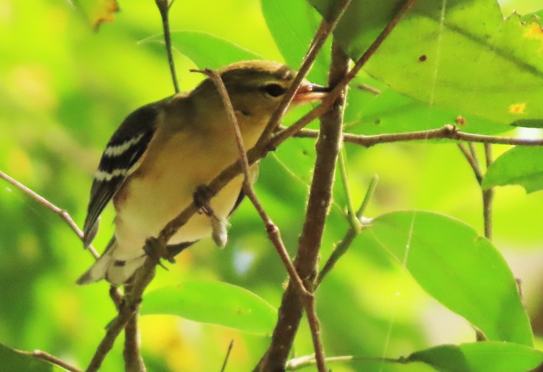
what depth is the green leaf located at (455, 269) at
approximately 12.5 inches
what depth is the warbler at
approximately 14.2 inches
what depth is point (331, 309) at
approximately 18.6 inches
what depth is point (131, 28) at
approximately 20.4 inches
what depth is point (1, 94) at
approximately 19.7 inches
